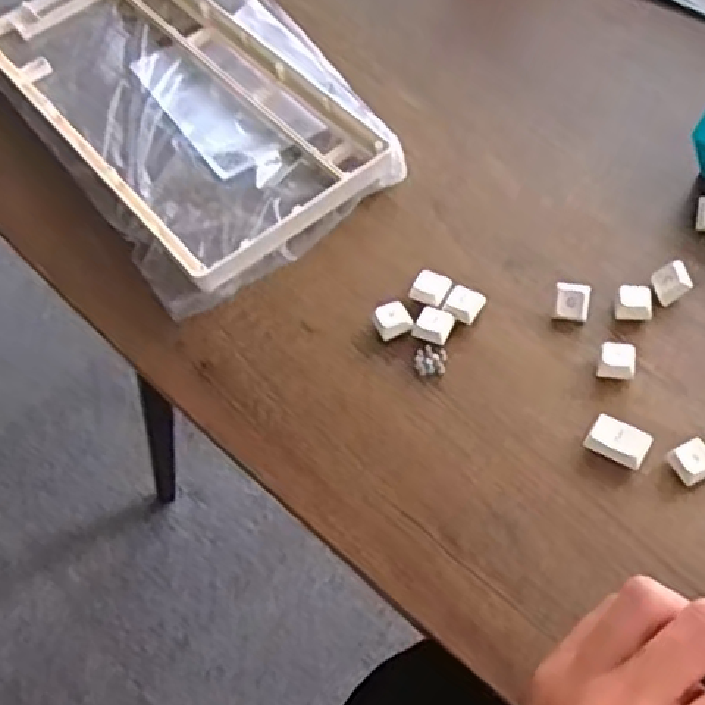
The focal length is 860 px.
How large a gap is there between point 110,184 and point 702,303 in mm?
349

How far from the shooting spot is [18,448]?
1384 millimetres

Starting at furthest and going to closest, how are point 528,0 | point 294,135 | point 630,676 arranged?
point 528,0
point 294,135
point 630,676

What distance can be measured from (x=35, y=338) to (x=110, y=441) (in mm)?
312

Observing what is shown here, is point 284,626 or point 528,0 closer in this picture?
point 528,0

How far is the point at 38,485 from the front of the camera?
4.425 ft

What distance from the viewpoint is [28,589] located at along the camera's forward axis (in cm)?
123.9

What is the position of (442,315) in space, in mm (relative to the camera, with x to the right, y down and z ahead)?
(47, -19, 447)

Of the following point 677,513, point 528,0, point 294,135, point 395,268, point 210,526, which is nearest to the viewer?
point 677,513

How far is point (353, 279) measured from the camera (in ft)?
1.558

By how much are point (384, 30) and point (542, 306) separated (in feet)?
0.913

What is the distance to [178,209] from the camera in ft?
1.757

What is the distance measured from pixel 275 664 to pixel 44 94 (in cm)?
74.5

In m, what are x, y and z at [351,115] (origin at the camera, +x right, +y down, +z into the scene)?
(0.000, -0.142, 0.530)

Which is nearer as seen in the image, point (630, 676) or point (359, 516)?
point (630, 676)

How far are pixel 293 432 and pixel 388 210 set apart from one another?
14.8cm

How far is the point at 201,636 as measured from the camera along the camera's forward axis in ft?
3.770

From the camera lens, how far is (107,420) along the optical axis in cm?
137.7

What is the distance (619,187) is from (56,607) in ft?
3.407

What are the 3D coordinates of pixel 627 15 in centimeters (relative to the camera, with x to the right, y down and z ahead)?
(18.6, -22.6, 58.2)

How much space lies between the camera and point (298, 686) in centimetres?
105.7

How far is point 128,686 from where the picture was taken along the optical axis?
1.144 meters

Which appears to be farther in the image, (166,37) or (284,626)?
(284,626)
